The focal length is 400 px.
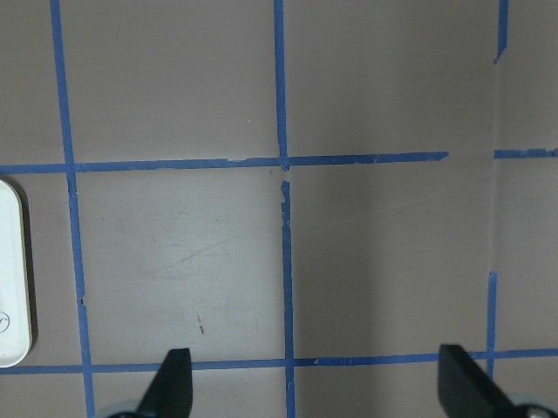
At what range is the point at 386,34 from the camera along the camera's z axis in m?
0.436

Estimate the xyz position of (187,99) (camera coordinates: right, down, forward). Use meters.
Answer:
(-0.103, -0.122, 0.443)

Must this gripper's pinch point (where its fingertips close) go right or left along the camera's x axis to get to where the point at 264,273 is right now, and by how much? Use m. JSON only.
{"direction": "left", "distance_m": 0.032}

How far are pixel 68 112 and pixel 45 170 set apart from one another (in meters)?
0.069

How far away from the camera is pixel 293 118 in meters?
0.446

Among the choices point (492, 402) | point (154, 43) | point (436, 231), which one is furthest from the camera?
point (436, 231)

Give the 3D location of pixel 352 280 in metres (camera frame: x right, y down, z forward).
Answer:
(0.083, 0.082, 0.470)

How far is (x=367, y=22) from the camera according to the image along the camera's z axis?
434 millimetres

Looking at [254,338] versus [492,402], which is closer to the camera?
[492,402]

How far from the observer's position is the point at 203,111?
44.4 centimetres

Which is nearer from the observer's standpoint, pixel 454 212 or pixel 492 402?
pixel 492 402

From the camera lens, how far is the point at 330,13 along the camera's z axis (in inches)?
17.04

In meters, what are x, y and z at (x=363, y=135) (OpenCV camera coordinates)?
(0.091, -0.084, 0.450)

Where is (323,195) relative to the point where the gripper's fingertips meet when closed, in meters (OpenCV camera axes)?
(0.035, -0.075, 0.297)

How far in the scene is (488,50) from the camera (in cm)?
43.9

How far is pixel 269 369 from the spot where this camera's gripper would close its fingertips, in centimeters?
35.0

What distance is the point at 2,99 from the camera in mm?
440

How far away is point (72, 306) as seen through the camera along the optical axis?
47.1cm

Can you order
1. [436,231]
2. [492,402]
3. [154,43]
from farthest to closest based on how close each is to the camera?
[436,231] → [154,43] → [492,402]

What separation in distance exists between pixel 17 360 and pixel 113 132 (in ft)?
0.950

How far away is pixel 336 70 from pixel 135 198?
0.265 metres

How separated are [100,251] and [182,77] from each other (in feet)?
0.711

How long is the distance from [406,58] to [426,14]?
50 mm

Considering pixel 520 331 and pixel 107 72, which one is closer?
pixel 107 72

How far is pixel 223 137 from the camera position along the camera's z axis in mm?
448

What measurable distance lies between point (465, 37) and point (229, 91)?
262 mm

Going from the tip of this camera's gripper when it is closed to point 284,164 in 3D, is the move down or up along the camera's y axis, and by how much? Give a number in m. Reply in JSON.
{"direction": "up", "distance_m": 0.110}
